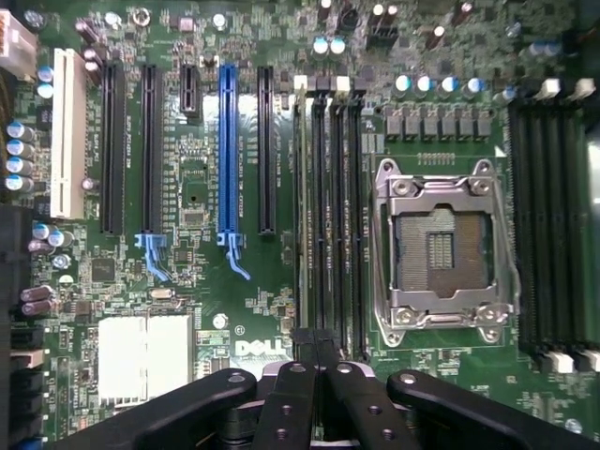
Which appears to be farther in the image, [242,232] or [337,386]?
[242,232]

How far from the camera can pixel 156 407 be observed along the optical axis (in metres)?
0.085

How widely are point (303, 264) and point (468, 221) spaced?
95mm

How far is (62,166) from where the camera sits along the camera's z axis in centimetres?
18.4

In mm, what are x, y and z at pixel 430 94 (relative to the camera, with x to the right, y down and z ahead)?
(75, -78, 211)

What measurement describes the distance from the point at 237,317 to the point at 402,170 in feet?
0.400

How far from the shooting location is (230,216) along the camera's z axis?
0.195m

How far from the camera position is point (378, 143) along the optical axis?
20.7cm

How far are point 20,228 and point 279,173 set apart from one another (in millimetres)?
134

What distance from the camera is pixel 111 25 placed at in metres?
0.202

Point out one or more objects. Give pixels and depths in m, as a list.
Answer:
- empty processor socket (441, 249): 0.204 m

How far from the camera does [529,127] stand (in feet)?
0.692

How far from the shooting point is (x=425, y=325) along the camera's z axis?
0.655 feet

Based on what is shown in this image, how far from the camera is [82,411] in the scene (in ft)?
0.626

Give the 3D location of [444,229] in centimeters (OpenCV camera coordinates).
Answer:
(8.1, 0.0, 20.4)

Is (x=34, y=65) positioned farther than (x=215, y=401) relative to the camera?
Yes

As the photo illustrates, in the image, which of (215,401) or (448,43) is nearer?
(215,401)
